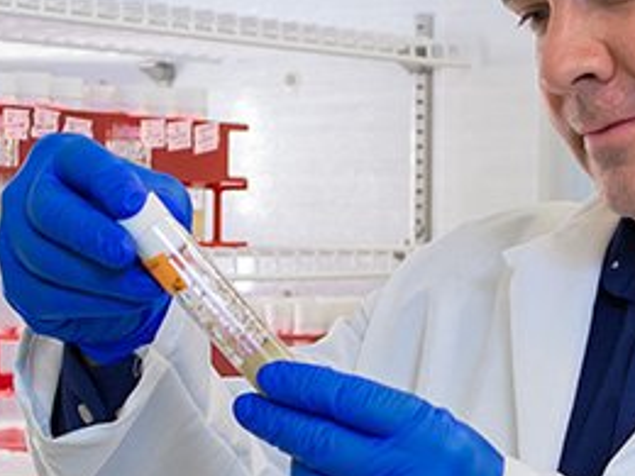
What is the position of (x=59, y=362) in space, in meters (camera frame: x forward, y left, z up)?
(1.61, 0.22, -0.11)

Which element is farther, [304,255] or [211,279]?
[304,255]

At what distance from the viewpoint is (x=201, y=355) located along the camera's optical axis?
5.39ft

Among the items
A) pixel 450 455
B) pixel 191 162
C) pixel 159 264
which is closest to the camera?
pixel 450 455

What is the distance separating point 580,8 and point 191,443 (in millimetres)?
509

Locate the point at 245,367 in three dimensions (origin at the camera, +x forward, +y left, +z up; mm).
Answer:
(1379, 53, -97)

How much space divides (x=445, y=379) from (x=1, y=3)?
68 centimetres

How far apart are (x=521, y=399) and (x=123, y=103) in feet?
3.08

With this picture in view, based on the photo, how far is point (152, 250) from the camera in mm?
1438

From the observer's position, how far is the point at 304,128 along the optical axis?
2.71 metres

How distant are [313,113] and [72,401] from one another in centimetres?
113

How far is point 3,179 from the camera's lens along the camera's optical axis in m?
2.21

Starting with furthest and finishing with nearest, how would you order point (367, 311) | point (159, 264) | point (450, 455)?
point (367, 311) → point (159, 264) → point (450, 455)

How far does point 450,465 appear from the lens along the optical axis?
1213 millimetres

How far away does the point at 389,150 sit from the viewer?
257 cm

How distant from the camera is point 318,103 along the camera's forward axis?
8.76ft

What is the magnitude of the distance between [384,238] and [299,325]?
17cm

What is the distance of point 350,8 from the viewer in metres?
2.60

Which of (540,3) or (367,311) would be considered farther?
(367,311)

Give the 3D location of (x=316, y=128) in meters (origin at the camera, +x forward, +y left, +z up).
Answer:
(2.68, 0.00, 0.16)

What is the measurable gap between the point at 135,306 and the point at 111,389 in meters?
0.12

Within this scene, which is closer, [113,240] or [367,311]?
[113,240]

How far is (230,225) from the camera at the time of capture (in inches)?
108
